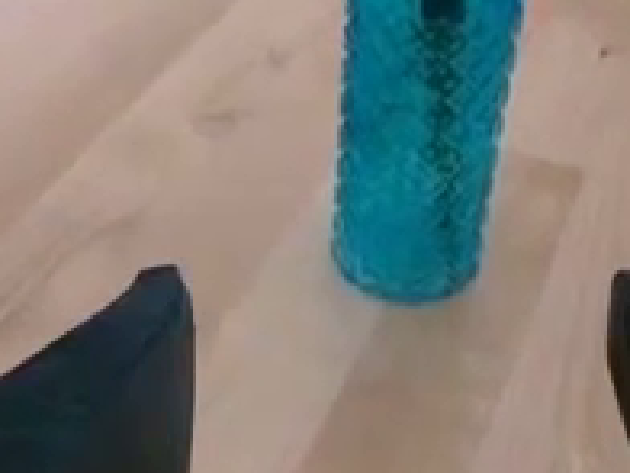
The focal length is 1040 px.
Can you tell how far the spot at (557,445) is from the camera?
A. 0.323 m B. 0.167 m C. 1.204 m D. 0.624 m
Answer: A.
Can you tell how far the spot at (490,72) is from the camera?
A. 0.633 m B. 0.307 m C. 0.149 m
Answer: B.
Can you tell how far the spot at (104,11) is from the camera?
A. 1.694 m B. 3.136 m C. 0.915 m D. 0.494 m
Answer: D.
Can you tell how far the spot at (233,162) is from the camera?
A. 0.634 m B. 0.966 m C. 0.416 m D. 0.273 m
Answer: C.
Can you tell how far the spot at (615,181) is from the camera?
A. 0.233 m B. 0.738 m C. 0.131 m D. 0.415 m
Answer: D.
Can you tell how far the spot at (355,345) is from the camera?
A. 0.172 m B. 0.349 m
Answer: B.
